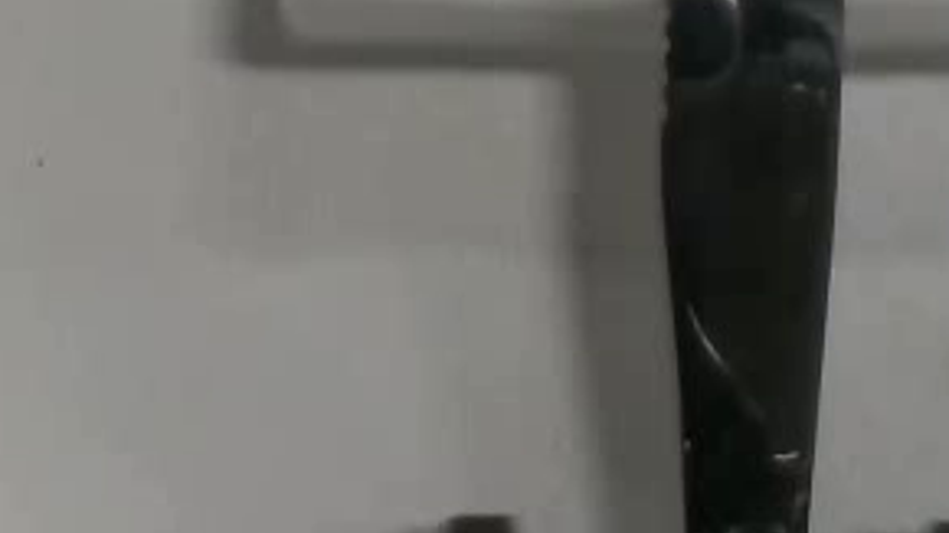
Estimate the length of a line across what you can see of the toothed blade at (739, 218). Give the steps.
Actual size ≈ 1.7 cm
Endpoints: (666, 216), (832, 221)
Size in pixels = √((832 - 666)² + (221 - 216)²) = 166 px
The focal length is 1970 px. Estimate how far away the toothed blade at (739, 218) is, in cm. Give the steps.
Distance from the camera = focal length · actual size / size in pixels = 1970 · 1.7 / 166 = 20.2 cm
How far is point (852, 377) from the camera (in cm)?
21.4
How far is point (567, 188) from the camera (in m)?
0.214
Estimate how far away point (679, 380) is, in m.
0.209
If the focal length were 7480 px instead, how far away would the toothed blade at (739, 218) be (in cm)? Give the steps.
Distance from the camera = focal length · actual size / size in pixels = 7480 · 1.7 / 166 = 76.6 cm
